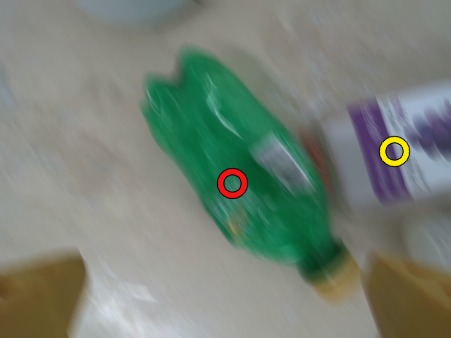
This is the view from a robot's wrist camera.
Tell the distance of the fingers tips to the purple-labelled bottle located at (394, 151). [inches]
4.4 inches.
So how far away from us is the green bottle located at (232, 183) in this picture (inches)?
6.1 inches.
